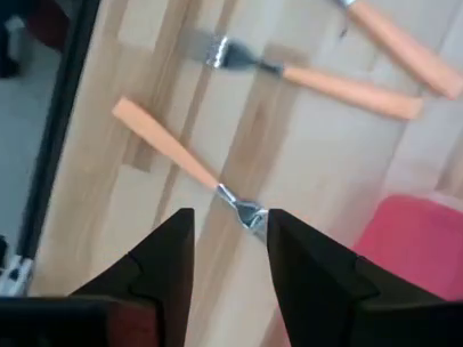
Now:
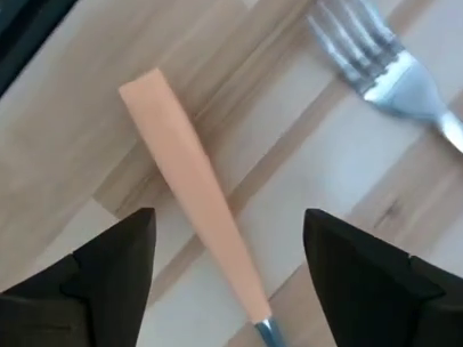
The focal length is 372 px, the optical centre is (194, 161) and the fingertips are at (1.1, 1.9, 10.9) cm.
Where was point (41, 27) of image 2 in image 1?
[70, 96]
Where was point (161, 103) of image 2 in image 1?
[130, 110]
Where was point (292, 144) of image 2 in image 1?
[198, 102]
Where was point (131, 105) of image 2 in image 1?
[120, 117]
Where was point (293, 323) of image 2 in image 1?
[237, 184]
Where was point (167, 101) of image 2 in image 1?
[132, 108]
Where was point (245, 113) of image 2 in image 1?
[171, 97]
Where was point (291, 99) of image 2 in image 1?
[189, 82]
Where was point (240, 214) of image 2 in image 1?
[189, 143]
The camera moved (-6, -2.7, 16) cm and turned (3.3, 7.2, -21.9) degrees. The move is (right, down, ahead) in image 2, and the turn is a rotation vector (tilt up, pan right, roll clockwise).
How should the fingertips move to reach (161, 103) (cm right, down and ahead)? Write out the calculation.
Match in image 1: (130, 110)
Lens distortion: small
With the camera's turn undone = (130, 110) rotated by (-3.3, -7.2, 21.9) degrees = (103, 101)
Shift in x = 103 - 161 = -58 px
Pixels from centre = 103 - 194 = -91 px
Depth = (focal length * move right - pixels from centre * move ahead) / shift = (372 * (-6) - (-91) * 16) / (-58) = (-2232 - (-1456)) / (-58) = -776 / (-58) = 13.4 cm
Right of the camera = (x - centre x) * depth / focal length = (161 - 194) * 13.4 / 372 = -1.2 cm
Down from the camera = (y - centre y) * depth / focal length = (103 - 161) * 13.4 / 372 = -2.1 cm
Offset = (right, down, depth) - fingertips = (-1.2, -2.1, 13.4) - (1.1, 1.9, 10.9) = (-2.3, -4.0, 2.5) cm
If I closed now, would that point be between the fingertips? no
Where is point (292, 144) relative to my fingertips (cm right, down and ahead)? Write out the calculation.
Match in image 1: (198, 102)
Lens distortion: small
With the camera's turn undone = (198, 102) rotated by (-3.3, -7.2, 21.9) degrees = (170, 120)
Shift in x = 170 - 292 = -122 px
Pixels from centre = 170 - 194 = -24 px
Depth = (focal length * move right - pixels from centre * move ahead) / shift = (372 * (-6) - (-24) * 16) / (-122) = (-2232 - (-384)) / (-122) = -1848 / (-122) = 15.1 cm
Right of the camera = (x - centre x) * depth / focal length = (292 - 194) * 15.1 / 372 = 4.0 cm
Down from the camera = (y - centre y) * depth / focal length = (144 - 161) * 15.1 / 372 = -0.7 cm
Offset = (right, down, depth) - fingertips = (4.0, -0.7, 15.1) - (1.1, 1.9, 10.9) = (2.9, -2.6, 4.2) cm
If I closed now, would that point be between the fingertips? no
